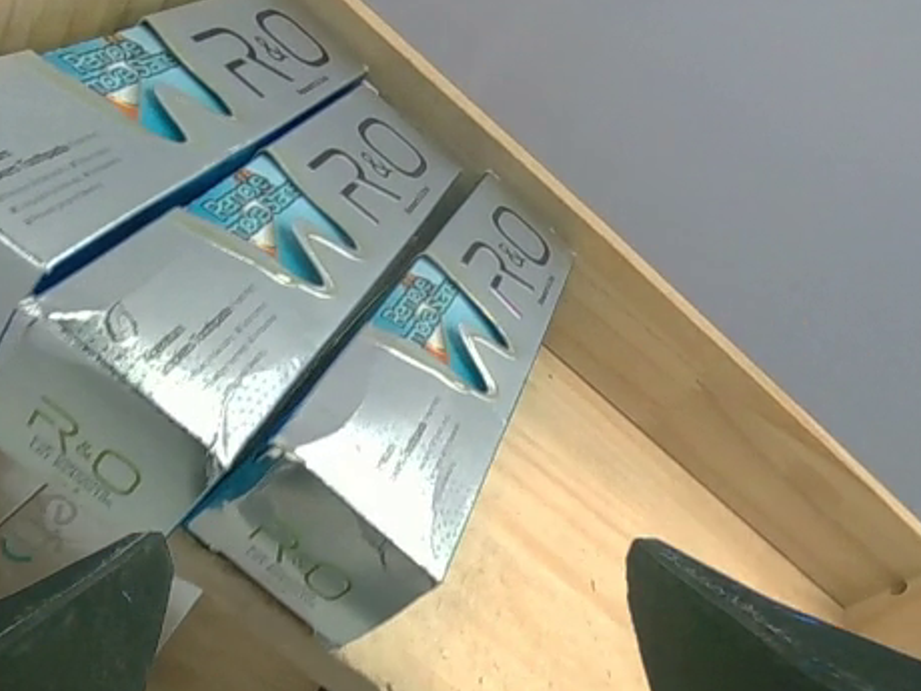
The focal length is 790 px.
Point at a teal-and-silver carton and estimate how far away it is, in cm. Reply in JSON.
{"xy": [345, 513], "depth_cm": 16.0}
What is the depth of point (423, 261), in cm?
23.3
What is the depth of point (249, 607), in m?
0.185
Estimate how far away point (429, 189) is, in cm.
26.2
